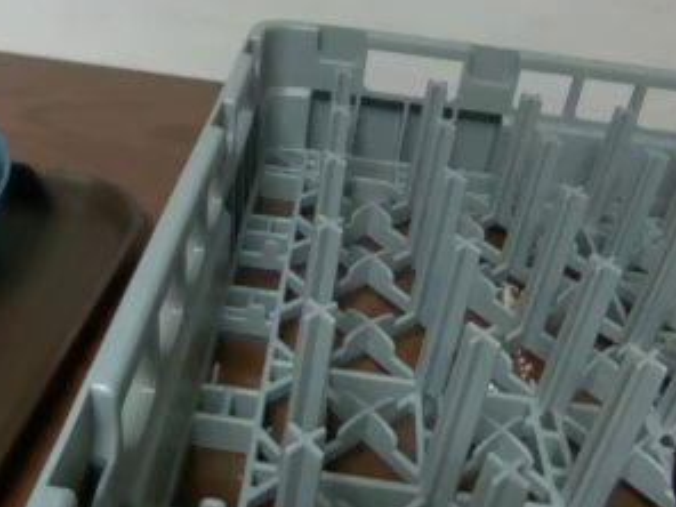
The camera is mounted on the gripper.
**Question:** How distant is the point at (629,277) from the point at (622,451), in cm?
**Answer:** 17.0 cm

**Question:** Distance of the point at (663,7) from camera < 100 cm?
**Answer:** yes

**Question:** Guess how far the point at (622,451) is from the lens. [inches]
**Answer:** 10.2 in

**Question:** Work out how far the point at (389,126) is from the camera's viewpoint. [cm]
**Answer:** 45.7 cm

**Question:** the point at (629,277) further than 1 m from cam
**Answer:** no

